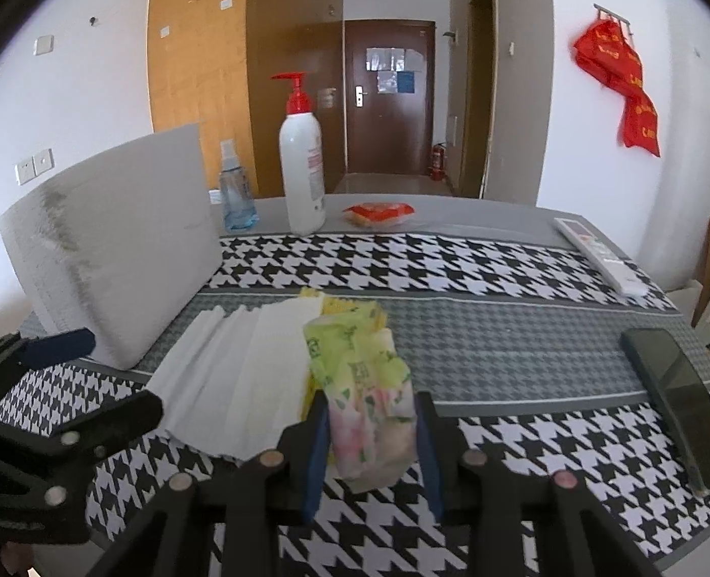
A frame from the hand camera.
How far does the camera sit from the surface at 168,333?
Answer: 0.233 m
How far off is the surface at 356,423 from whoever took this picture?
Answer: 0.106 m
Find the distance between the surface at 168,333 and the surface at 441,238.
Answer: 0.306 m
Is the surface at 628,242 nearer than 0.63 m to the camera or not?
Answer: no
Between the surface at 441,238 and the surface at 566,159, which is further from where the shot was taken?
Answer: the surface at 566,159
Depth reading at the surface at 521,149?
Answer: 1.253 m
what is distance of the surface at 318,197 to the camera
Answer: 0.362 m
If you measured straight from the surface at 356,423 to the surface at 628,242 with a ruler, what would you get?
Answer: 1.741 m
